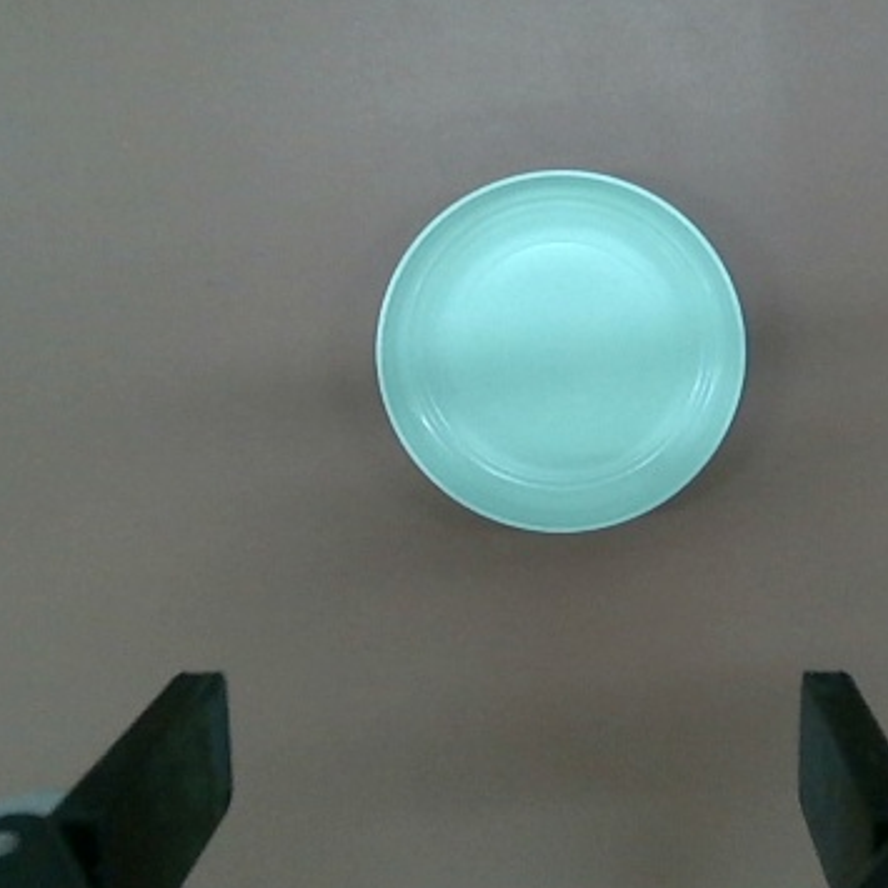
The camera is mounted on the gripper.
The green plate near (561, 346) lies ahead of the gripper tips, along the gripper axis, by 38.3 centimetres.
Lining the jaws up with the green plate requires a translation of 0.0 centimetres to the right and 1.7 centimetres up.
